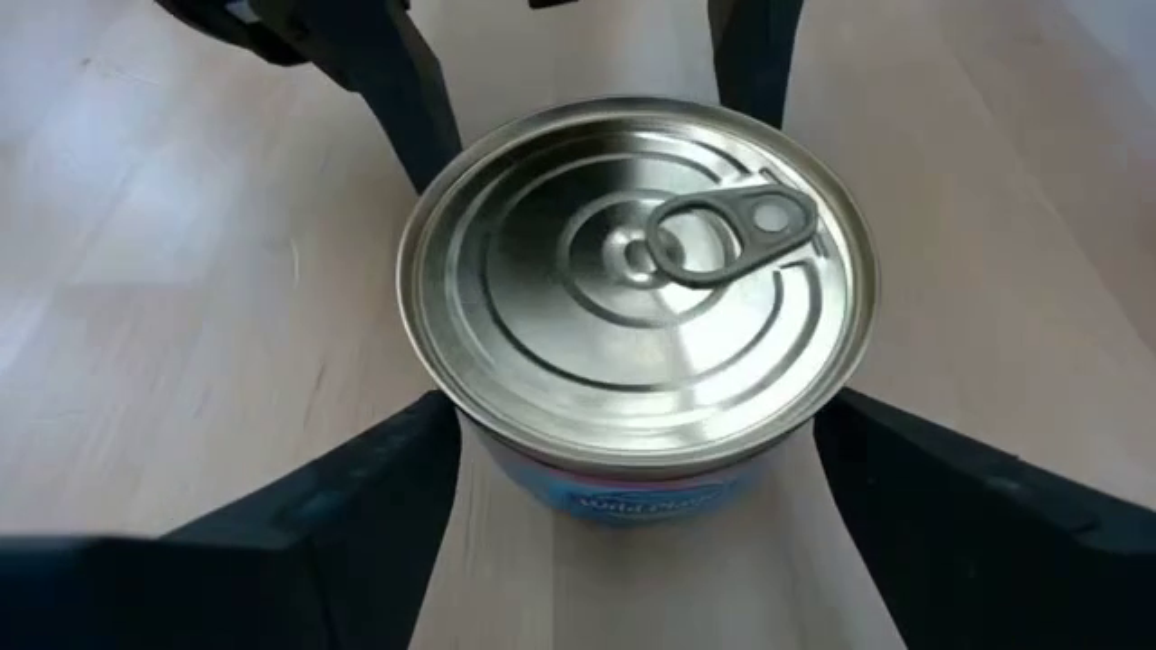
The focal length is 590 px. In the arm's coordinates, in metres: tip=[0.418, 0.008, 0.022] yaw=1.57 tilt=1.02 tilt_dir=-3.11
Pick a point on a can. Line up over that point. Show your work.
Can: at (640, 268)
Going straight down, the gripper lands at: (635, 425)
Error right in the image ≈ 0.002 m
Error up in the image ≈ 0.022 m
Image right, in the arm's axes = (cos(yaw), sin(yaw)) = (cos(1.57), sin(1.57)) = (0.001, 1.000)
Image up, in the arm's axes = (-sin(yaw), cos(yaw)) = (-1.000, 0.001)
Move = error right · image right + error up · image up = 0.002 · (0.001, 1.000) + 0.022 · (-1.000, 0.001) = (-0.022, 0.002) m
Target = tip + move = (0.418, 0.008) + (-0.022, 0.002) = (0.396, 0.010) m
Distance to move = √((-0.022)² + 0.002²) = 0.022 m
Lined up already (within 0.02 m)? 0.022 ≥ 0.02, so no
